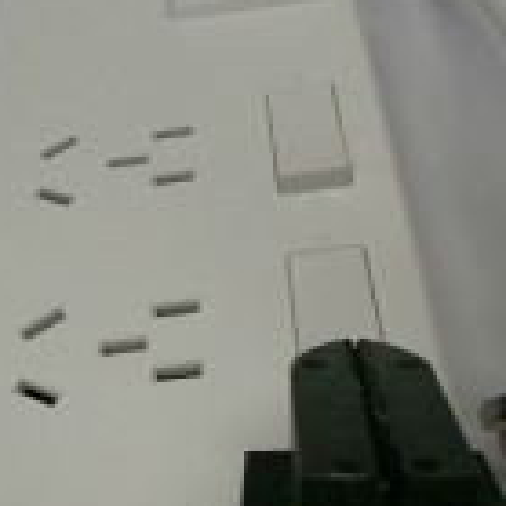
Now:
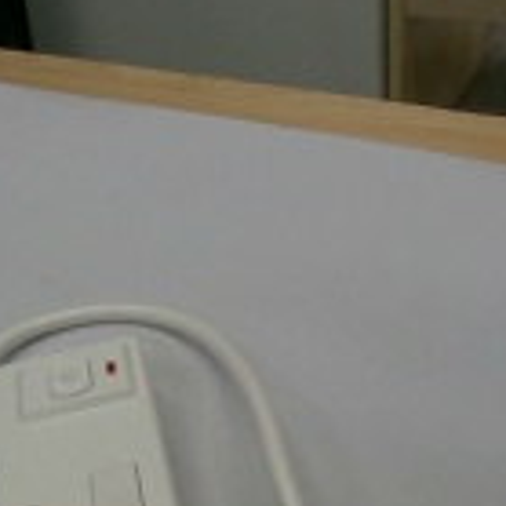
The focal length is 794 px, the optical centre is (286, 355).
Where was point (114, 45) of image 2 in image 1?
out of view
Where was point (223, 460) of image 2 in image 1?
[441, 112]
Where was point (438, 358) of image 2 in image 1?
out of view
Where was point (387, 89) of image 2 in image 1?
out of view
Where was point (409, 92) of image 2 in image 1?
out of view
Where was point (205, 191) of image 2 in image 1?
out of view
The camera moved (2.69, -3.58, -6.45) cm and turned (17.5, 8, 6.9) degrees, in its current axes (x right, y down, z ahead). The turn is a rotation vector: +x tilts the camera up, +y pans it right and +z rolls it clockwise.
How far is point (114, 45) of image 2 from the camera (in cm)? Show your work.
Match in image 1: out of view, so can't triangulate
Depth by eye ≈ 151.8 cm
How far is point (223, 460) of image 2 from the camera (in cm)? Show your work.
Match in image 1: (441, 112)
Lens distortion: small
With the camera's turn undone = (441, 112) rotated by (-17.5, -8, -6.9) degrees = (309, 354)
Parallax in y = 354 − 460 = -106 px
Pixels from centre = 354 − 355 = -1 px
Depth = (focal length × move down − pixels from centre × move ahead) ÷ parallax = (794 × (-3.58) − (-1) × (-6.45)) ÷ (-106) = (-2842.52 − 6.45) ÷ (-106) = -2848.97 ÷ (-106) = 26.9 cm
